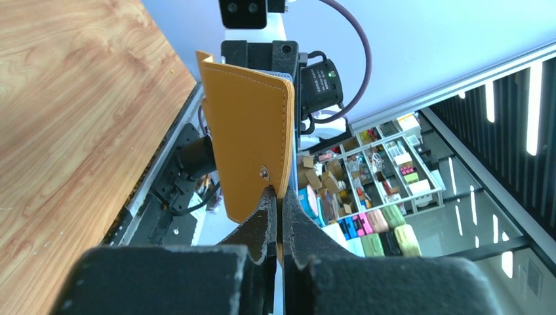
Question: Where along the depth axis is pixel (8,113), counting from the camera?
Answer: From the viewpoint of this photo, pixel (8,113) is 0.270 m away.

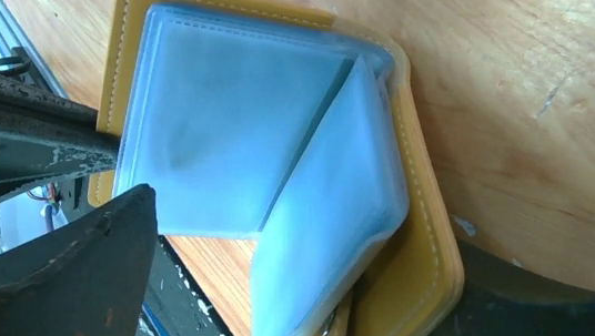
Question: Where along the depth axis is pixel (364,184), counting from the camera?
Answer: From the viewpoint of this photo, pixel (364,184) is 0.098 m away.

